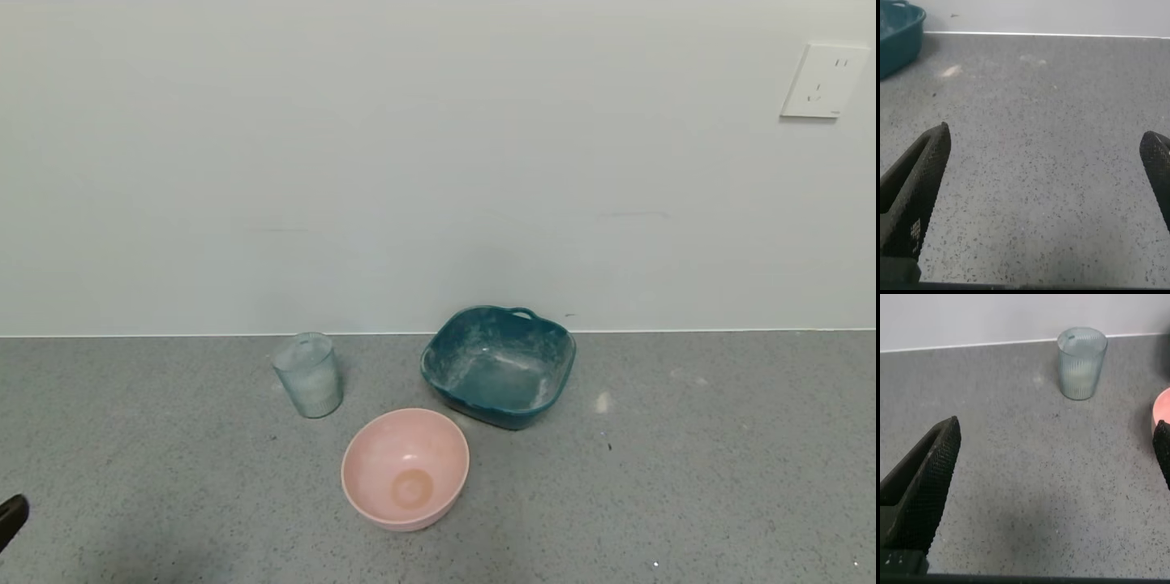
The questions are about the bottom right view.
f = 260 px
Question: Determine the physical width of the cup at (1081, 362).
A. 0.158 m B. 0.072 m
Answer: B

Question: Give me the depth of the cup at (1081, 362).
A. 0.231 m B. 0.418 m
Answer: B

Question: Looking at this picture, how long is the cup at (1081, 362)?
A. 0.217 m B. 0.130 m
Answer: B

